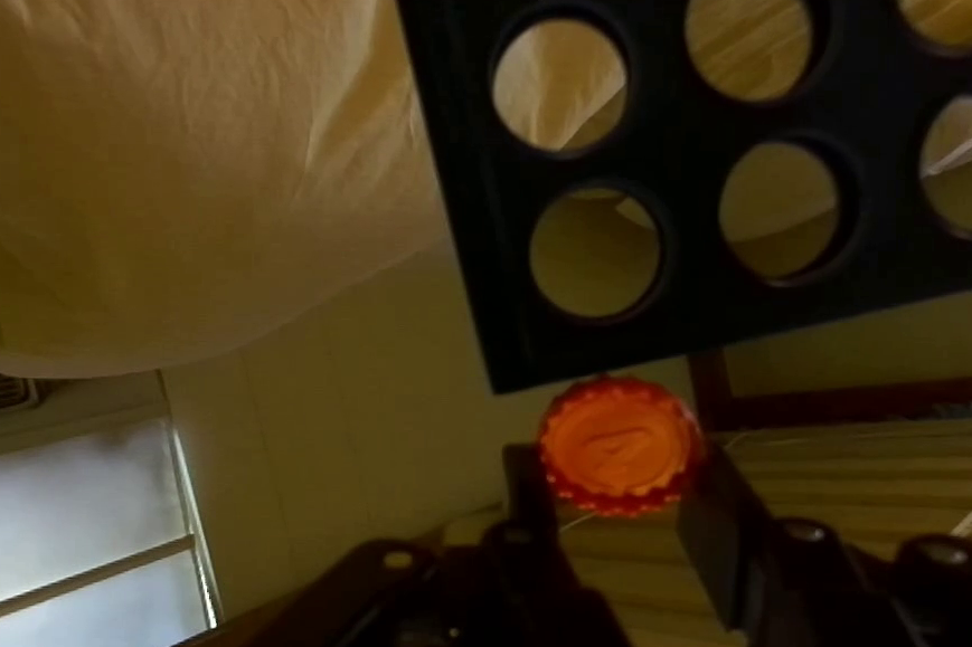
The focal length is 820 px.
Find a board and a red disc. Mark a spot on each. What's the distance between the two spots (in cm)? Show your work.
Board: at (689, 236), depth ~ 14.7 cm
Red disc: at (621, 447), depth ~ 15.6 cm
Gap across the image ~ 4.0 cm
Depth gap = 15.6 - 14.7 = 0.9 cm
Total distance = sqrt(gap across the image**2 + depth gap**2) = sqrt(4.0**2 + 0.9**2) = 4.1 cm
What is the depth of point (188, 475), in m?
1.296
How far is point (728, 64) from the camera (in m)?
1.015
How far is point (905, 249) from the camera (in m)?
0.144
